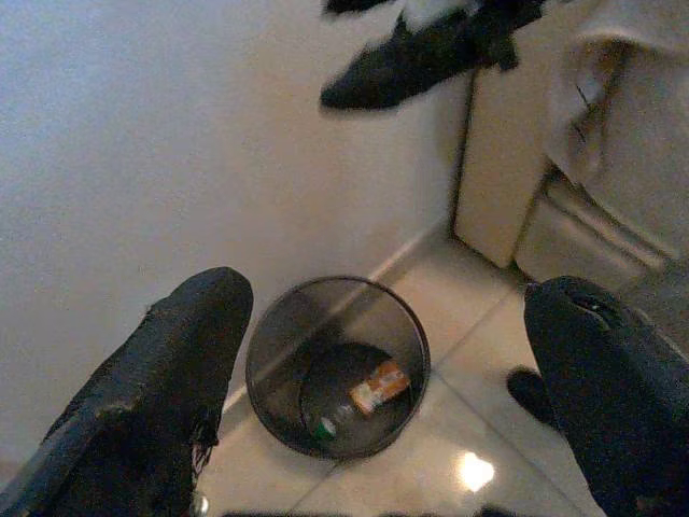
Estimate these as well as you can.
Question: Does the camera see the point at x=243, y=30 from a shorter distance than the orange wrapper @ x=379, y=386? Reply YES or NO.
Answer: YES.

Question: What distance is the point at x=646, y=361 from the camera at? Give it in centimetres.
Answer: 6.7 centimetres.

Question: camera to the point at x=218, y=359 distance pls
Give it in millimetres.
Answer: 84 millimetres.

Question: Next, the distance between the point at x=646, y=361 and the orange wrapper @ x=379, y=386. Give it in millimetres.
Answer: 725 millimetres.

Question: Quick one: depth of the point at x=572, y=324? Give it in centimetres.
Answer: 8.2 centimetres.

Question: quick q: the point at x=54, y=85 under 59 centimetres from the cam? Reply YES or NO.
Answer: YES.

